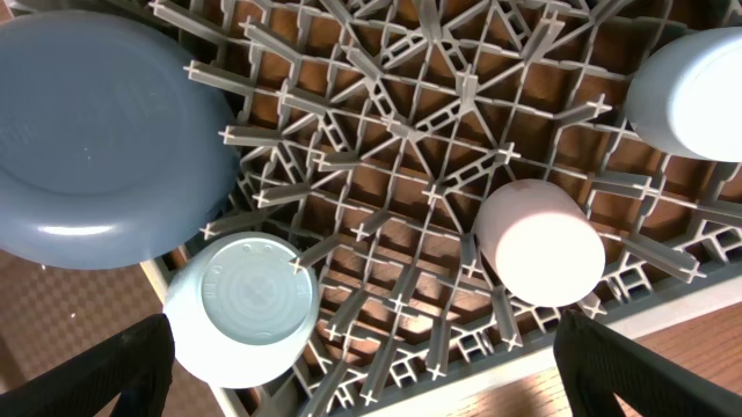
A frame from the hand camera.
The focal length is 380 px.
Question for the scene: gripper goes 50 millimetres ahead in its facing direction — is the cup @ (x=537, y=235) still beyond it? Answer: Yes
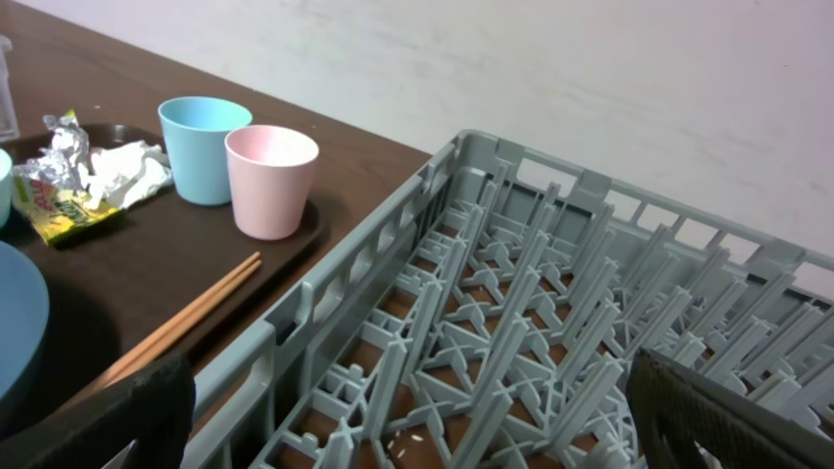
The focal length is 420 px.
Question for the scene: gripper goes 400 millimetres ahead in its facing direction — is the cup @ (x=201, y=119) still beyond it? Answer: No
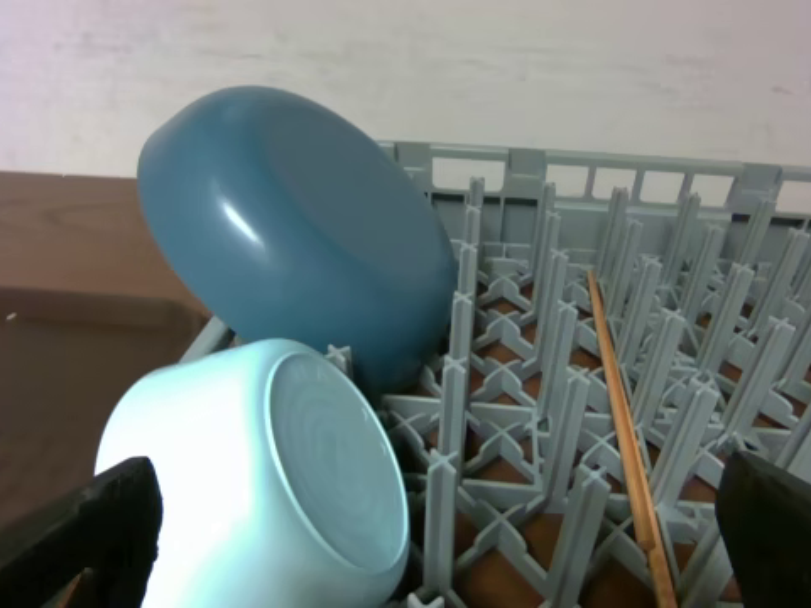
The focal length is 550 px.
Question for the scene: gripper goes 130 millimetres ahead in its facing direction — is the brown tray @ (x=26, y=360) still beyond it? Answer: Yes
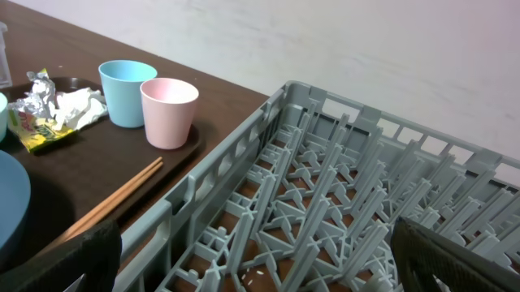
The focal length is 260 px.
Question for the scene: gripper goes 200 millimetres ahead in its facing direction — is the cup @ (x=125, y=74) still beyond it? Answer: Yes
